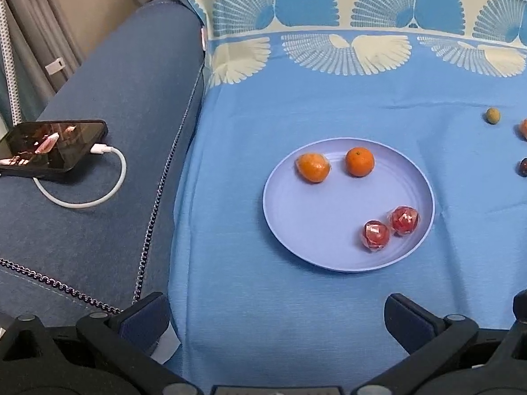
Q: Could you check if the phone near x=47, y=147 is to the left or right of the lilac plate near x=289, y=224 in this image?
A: left
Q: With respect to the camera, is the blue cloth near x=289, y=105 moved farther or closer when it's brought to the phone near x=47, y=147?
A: closer
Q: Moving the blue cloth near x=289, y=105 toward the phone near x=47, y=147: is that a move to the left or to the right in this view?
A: left
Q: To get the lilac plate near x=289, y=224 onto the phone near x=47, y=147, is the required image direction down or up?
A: up
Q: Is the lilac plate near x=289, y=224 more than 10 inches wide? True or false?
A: False.
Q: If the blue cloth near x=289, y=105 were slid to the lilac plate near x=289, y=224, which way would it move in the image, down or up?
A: down
